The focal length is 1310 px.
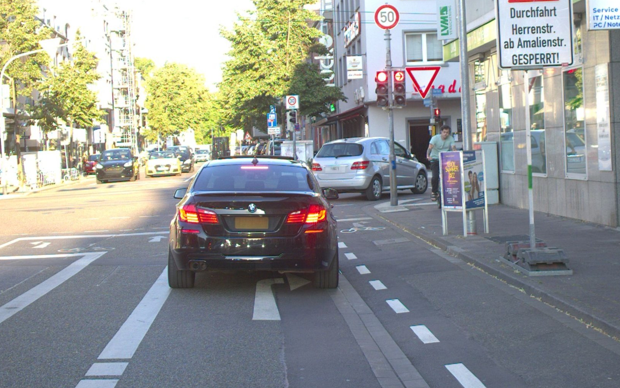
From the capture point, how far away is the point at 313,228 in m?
13.6

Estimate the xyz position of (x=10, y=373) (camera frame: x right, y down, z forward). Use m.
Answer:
(-2.11, 1.25, 9.28)

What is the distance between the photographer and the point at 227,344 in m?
10.6

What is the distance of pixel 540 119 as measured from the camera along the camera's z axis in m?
24.5

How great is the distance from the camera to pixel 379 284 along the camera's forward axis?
15.0 meters

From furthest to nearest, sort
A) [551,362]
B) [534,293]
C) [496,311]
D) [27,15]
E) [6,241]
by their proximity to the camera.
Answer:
1. [27,15]
2. [6,241]
3. [534,293]
4. [496,311]
5. [551,362]

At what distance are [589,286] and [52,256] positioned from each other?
31.4 feet

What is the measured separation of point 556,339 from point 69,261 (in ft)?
32.8

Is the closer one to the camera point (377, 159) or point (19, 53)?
point (377, 159)

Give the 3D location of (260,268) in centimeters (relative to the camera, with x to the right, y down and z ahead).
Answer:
(-51, 77, 1357)

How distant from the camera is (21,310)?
42.2 feet

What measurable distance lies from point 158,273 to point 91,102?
6193 centimetres

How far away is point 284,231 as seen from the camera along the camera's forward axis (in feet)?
44.2

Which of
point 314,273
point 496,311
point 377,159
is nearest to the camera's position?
point 496,311

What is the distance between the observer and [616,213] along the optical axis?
19.3 meters

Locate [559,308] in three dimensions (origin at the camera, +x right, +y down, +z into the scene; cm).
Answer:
(221, 101, 1159)

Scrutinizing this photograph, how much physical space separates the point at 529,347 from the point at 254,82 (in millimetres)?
53959

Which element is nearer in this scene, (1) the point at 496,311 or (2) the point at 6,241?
(1) the point at 496,311

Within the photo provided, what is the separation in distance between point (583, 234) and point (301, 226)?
6628 millimetres

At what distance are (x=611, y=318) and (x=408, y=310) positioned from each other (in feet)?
8.54

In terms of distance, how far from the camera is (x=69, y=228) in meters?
26.0

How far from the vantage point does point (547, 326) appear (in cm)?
1065
